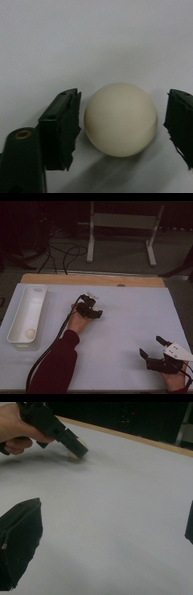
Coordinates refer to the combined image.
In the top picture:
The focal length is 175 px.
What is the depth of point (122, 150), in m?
0.08
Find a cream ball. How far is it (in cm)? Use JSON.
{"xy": [120, 120], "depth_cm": 8.0}
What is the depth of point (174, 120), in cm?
8.8
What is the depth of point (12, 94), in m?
0.12
